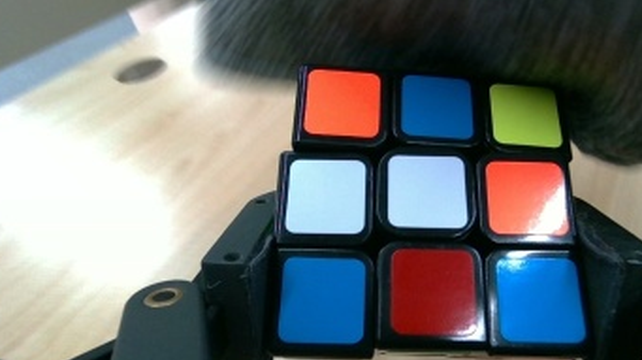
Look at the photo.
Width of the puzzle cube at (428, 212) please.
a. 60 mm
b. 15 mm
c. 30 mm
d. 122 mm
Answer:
a
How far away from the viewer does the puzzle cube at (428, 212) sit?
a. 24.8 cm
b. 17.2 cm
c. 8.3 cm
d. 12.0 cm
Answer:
c
